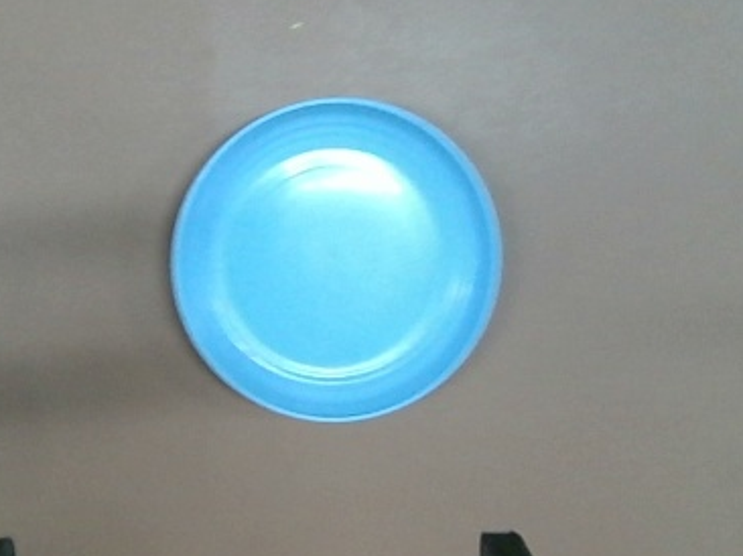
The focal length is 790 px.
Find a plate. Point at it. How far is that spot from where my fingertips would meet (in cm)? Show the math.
Where the fingertips would meet: at (249, 548), depth ≈ 16.4 cm
Plate: at (333, 250), depth ≈ 48.4 cm
Forward = object depth - fingertip depth = 48.4 - 16.4 = 32.0 cm
Right of the fingertips ≈ 3.1 cm
Down from the fingertips ≈ -6.7 cm
Total distance = sqrt(forward^2 + right^2 + down^2) = sqrt(32.0^2 + 3.1^2 + (-6.7)^2) = 32.8 cm
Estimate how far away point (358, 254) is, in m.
0.486
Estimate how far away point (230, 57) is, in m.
0.472
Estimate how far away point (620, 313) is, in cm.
51.1
